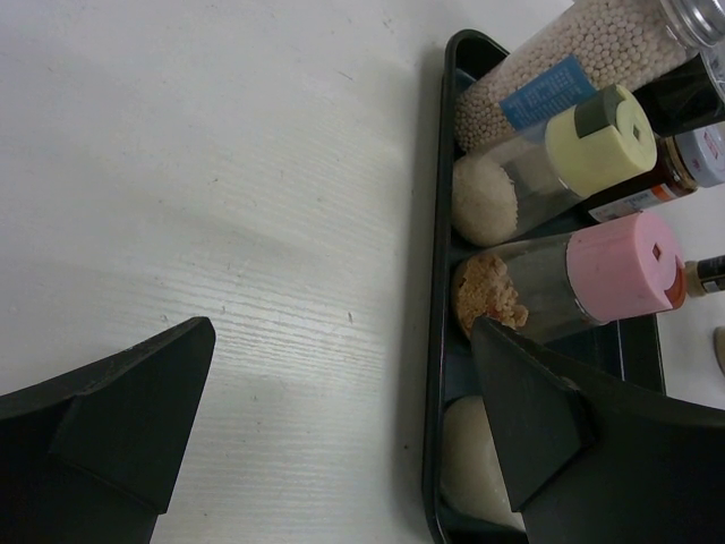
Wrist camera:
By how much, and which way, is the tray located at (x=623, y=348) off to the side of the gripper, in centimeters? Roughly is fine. 23 right
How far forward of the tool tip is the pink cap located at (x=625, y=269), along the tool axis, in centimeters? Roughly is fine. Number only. 4
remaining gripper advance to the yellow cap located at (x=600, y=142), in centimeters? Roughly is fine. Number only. 10
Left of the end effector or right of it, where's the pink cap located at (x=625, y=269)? right
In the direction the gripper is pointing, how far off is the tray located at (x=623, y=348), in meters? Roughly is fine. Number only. 0.11
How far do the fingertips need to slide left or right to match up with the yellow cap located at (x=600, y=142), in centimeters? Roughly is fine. 12 right
